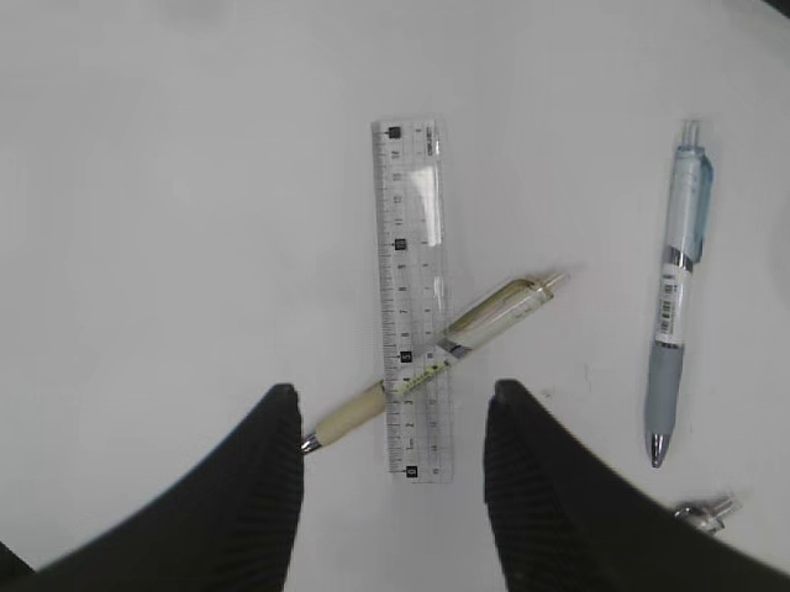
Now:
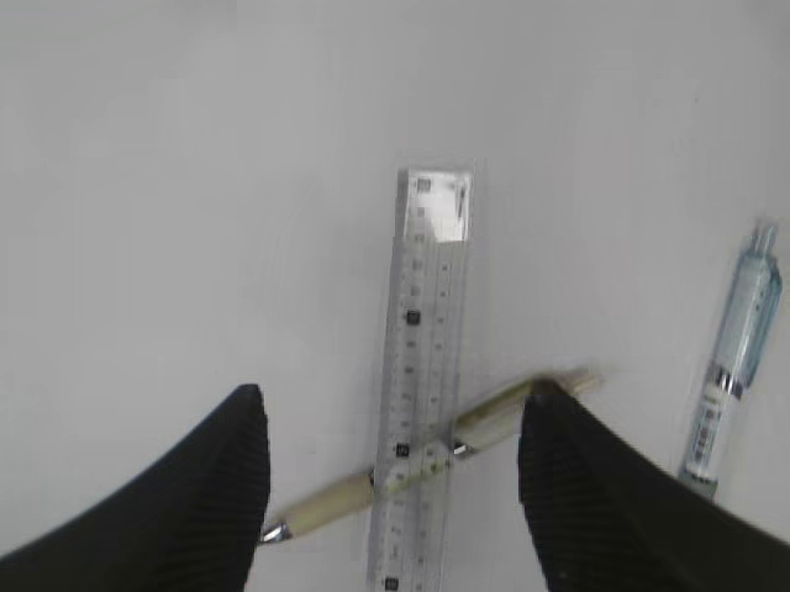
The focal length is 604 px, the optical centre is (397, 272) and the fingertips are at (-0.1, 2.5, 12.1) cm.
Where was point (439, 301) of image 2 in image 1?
[421, 227]
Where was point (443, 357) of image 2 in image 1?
[431, 273]
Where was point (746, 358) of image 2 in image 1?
[691, 235]
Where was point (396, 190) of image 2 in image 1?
[371, 139]
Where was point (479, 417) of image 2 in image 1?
[469, 321]
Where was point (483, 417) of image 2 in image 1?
[472, 321]
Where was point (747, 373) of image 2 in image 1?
[694, 247]
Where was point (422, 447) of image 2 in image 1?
[423, 351]
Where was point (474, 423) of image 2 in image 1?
[466, 327]
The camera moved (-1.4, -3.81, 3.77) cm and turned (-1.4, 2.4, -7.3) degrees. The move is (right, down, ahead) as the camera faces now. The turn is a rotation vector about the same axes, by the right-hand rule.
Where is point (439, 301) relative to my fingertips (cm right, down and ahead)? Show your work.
Match in image 1: (421, 227)
Lens distortion: small
With the camera's turn undone = (421, 227) rotated by (1.4, -2.4, 7.3) degrees = (402, 214)
Parallax in y = 214 - 301 = -87 px
Pixels from centre = 214 - 272 = -58 px
Depth = (focal length * move down - pixels from centre * move ahead) / parallax = (604 * (-3.81) - (-58) * 3.77) / (-87) = (-2301.24 - (-218.66)) / (-87) = -2082.58 / (-87) = 23.9 cm
Right of the camera = (x - centre x) * depth / focal length = (439 - 397) * 23.9 / 604 = 1.7 cm
Down from the camera = (y - centre y) * depth / focal length = (301 - 272) * 23.9 / 604 = 1.1 cm
From the fingertips = (right, down, depth) - fingertips = (1.7, 1.1, 23.9) - (-0.1, 2.5, 12.1) = (1.8, -1.4, 11.8) cm
Between the fingers? no
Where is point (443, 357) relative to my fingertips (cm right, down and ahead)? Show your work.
Match in image 1: (431, 273)
Lens distortion: small
With the camera's turn undone = (431, 273) rotated by (1.4, -2.4, 7.3) degrees = (406, 261)
Parallax in y = 261 - 357 = -96 px
Pixels from centre = 261 - 272 = -11 px
Depth = (focal length * move down - pixels from centre * move ahead) / parallax = (604 * (-3.81) - (-11) * 3.77) / (-96) = (-2301.24 - (-41.47)) / (-96) = -2259.77 / (-96) = 23.5 cm
Right of the camera = (x - centre x) * depth / focal length = (443 - 397) * 23.5 / 604 = 1.8 cm
Down from the camera = (y - centre y) * depth / focal length = (357 - 272) * 23.5 / 604 = 3.3 cm
From the fingertips = (right, down, depth) - fingertips = (1.8, 3.3, 23.5) - (-0.1, 2.5, 12.1) = (1.9, 0.8, 11.4) cm
Between the fingers? no
